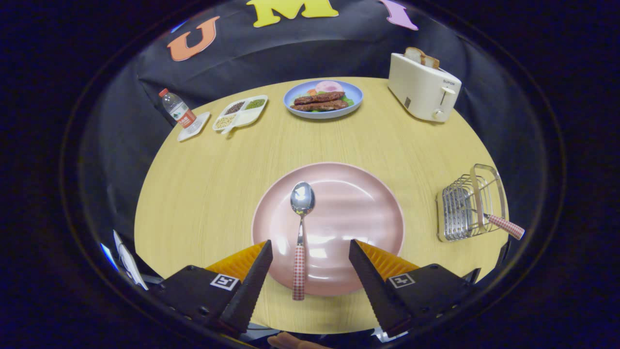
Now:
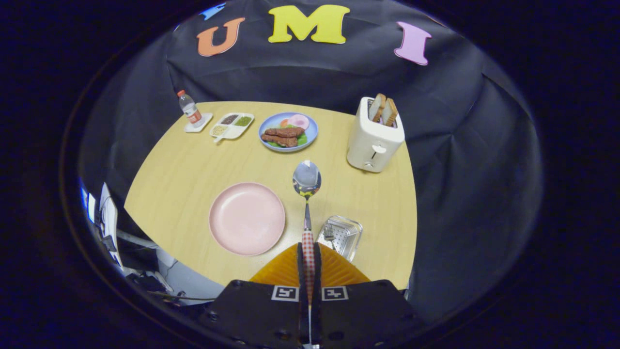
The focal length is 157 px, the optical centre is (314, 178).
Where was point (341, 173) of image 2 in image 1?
[414, 129]
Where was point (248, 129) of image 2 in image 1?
[266, 109]
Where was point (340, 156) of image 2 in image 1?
[400, 112]
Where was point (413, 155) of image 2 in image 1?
hidden
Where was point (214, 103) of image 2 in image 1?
[208, 105]
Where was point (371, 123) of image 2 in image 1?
[427, 67]
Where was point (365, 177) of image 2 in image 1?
[436, 129]
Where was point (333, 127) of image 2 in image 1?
[369, 89]
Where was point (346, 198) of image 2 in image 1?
[439, 156]
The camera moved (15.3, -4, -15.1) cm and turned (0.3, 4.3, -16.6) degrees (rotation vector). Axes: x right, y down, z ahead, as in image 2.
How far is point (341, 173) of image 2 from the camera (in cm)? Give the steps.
Match in image 1: (414, 129)
Lens distortion: too large to triangulate
Depth by eye ≈ 45.2 cm
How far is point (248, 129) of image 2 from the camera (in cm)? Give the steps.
Match in image 1: (266, 109)
Lens distortion: too large to triangulate
Depth by eye ≈ 52.6 cm
